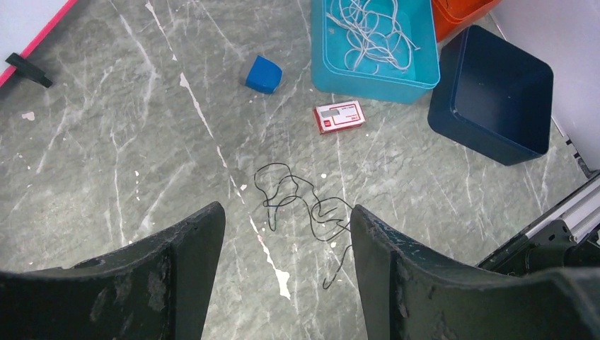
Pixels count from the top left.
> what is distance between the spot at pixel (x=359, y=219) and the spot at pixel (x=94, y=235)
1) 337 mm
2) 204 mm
1)
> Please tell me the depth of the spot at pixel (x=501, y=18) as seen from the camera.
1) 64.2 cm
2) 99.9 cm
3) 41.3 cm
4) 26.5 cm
1)
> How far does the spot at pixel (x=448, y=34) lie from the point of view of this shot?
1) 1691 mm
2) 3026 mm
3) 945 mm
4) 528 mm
4)
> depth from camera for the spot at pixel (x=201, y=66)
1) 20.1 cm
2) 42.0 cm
2)
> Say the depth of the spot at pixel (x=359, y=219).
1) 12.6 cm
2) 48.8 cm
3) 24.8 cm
1)
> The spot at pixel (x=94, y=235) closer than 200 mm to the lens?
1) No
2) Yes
1)
